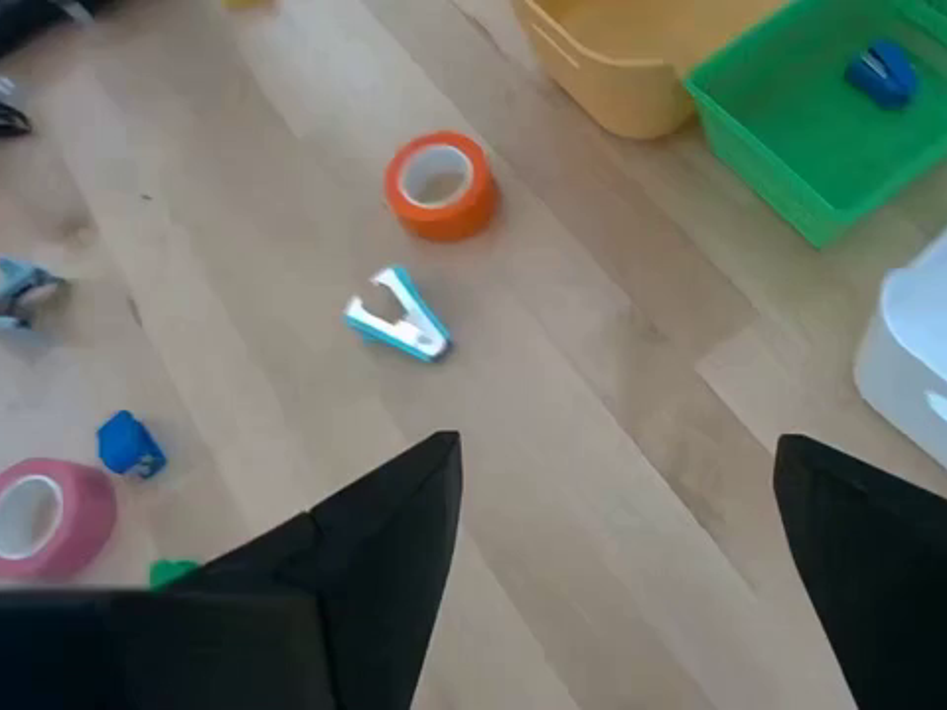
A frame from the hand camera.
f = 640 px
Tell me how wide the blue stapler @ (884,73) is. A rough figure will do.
It measures about 4 centimeters.
